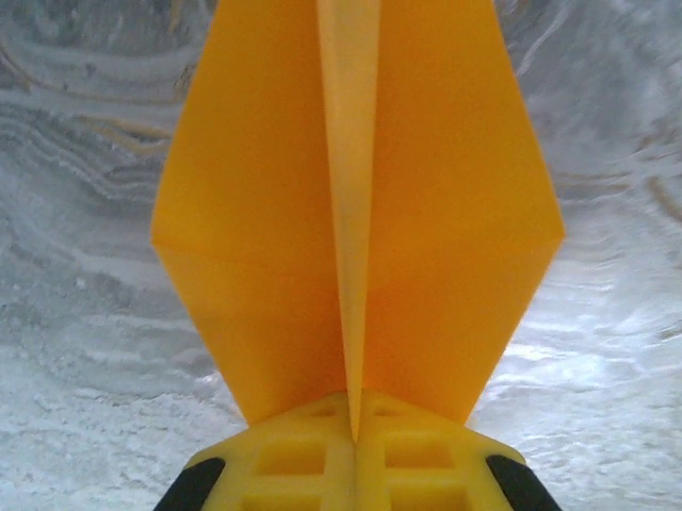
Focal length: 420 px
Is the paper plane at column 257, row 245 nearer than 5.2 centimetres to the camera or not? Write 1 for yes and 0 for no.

0

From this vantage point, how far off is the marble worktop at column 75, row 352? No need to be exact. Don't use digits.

Eleven centimetres

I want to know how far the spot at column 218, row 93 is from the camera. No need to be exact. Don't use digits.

Nine centimetres

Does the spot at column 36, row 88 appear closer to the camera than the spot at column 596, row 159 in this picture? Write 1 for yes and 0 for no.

1

